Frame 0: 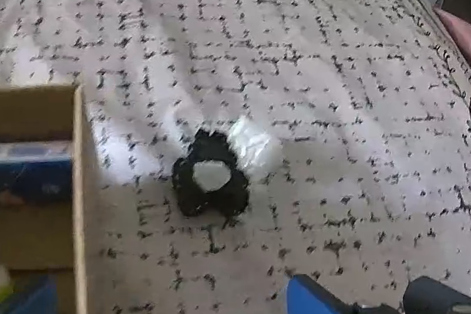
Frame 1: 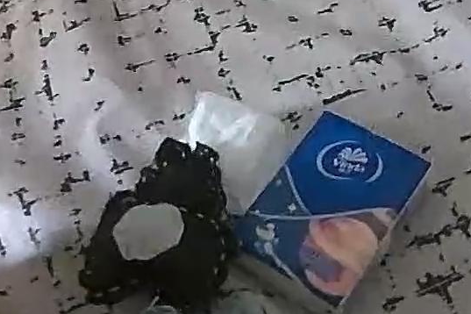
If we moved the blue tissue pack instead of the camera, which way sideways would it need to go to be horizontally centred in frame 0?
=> right
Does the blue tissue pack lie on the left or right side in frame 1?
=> right
